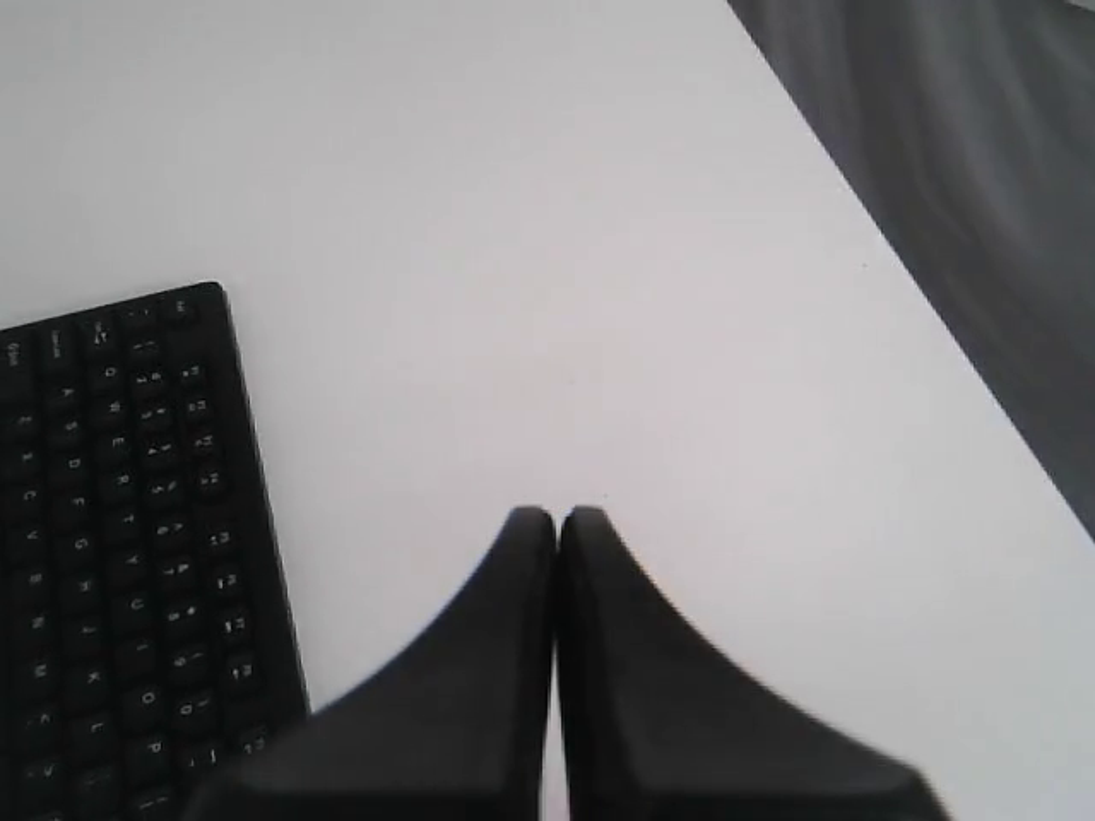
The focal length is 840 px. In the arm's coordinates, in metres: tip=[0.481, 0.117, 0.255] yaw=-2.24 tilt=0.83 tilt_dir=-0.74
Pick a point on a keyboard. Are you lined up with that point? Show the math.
Keyboard: pixel (149, 666)
Spot straight below the gripper: (490, 741)
Gap right in the picture ≈ -0.138 m
Gap up in the picture ≈ 0.026 m
Picture right, in the arm's axes = (cos(yaw), sin(yaw)) = (cos(-2.24), sin(-2.24)) = (-0.620, -0.784)
Picture up, in the arm's axes = (-sin(yaw), cos(yaw)) = (0.784, -0.620)
Move = gap right * picture right + gap up * picture up = -0.138 * (-0.620, -0.784) + 0.026 * (0.784, -0.620) = (0.106, 0.092) m
Goal = tip + move = (0.481, 0.117) + (0.106, 0.092) = (0.587, 0.209) m
Distance to move = sqrt(0.106^2 + 0.092^2) = 0.140 m
Lined up (within 0.02 m)? 0.140 >= 0.02, so no
